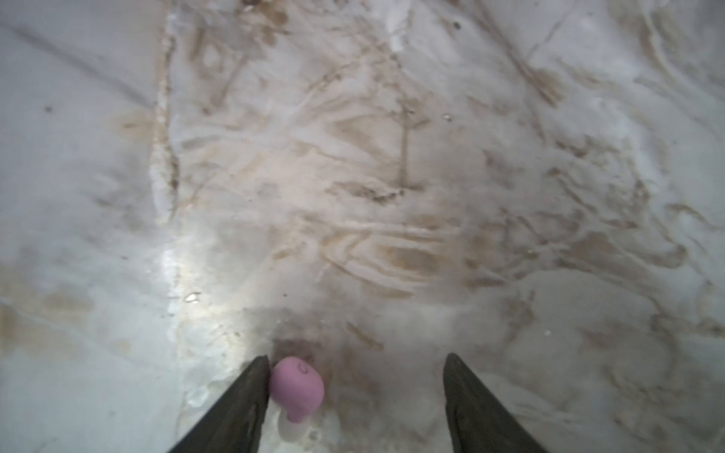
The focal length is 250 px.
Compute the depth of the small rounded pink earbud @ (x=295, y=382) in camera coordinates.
About 9.3 centimeters.
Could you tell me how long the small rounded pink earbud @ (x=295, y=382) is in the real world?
About 3.1 centimeters.
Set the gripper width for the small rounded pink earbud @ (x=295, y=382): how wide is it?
About 1.8 centimeters.
